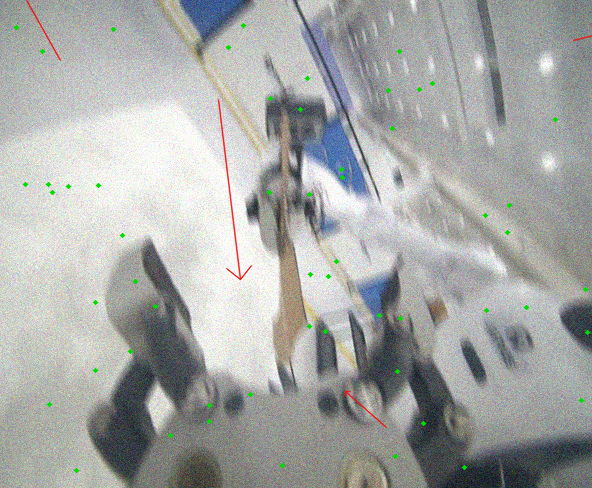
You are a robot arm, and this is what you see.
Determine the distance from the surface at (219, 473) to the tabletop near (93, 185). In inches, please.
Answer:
Approx. 15.5 inches
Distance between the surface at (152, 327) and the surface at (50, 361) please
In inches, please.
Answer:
Approx. 9.8 inches
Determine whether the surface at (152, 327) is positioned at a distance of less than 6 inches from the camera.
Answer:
Yes
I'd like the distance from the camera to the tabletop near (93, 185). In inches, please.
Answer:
Approx. 12.0 inches
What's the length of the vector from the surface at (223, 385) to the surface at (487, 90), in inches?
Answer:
Approx. 211.9 inches
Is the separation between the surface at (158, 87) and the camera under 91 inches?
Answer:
Yes
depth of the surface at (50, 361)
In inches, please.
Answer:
Approx. 7.9 inches
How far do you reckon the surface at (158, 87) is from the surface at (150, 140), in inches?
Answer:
Approx. 62.0 inches
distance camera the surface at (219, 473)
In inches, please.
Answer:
Approx. 1.8 inches
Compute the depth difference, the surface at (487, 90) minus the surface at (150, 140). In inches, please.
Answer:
Approx. 113.0 inches
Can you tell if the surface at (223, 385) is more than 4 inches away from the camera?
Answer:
No
